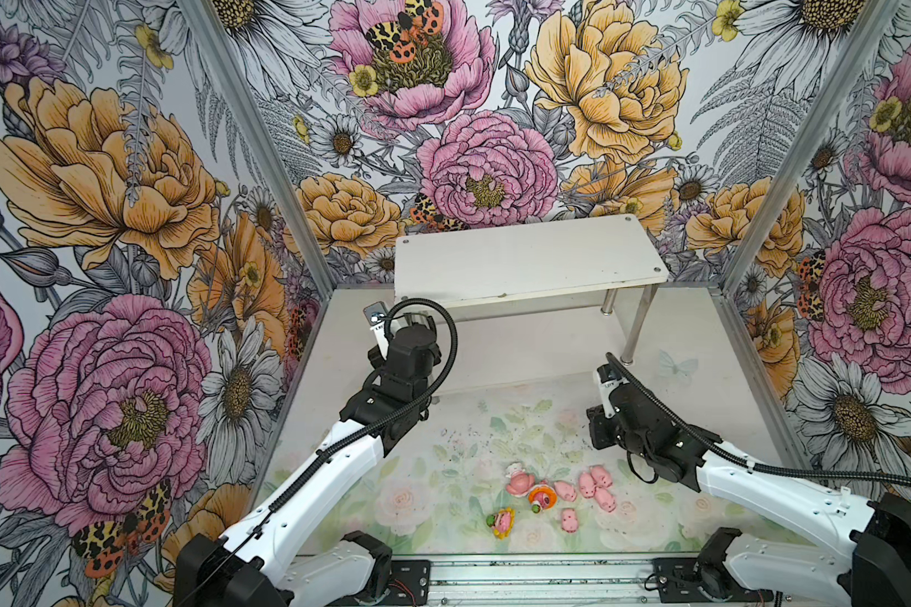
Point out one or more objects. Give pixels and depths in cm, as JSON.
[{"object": "pink toy on orange donut", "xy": [541, 497], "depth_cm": 81.4}, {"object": "pink toy with yellow flower", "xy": [501, 522], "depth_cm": 77.3}, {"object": "pink white hooded toy figure", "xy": [520, 483], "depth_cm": 84.0}]
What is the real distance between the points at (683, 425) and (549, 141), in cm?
68.7
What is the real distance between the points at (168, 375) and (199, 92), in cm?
50.1
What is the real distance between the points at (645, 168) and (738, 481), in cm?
73.8
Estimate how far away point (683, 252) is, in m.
1.196
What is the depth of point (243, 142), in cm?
87.3
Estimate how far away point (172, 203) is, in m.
0.689
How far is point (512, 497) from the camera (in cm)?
84.1
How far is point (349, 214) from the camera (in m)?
1.079
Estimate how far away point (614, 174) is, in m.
1.006
